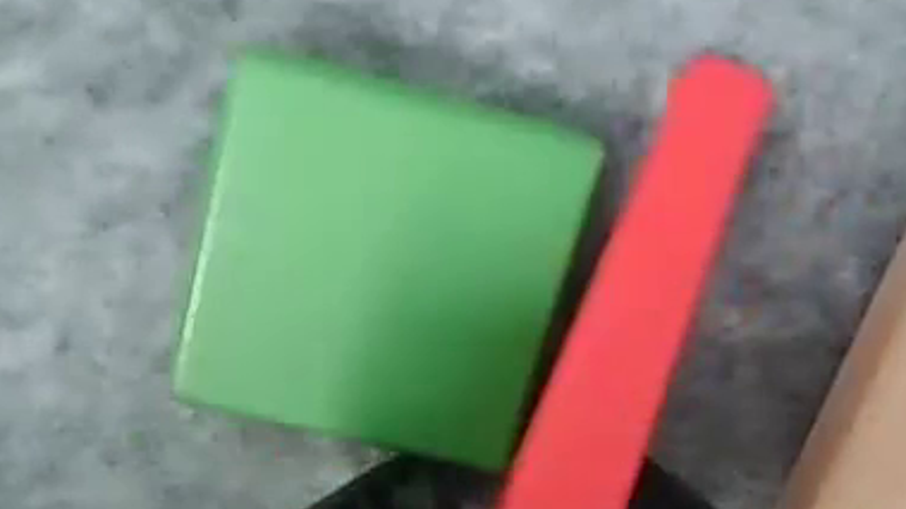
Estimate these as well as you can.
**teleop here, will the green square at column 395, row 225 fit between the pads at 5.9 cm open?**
Yep.

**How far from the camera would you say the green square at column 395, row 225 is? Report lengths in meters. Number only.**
0.098

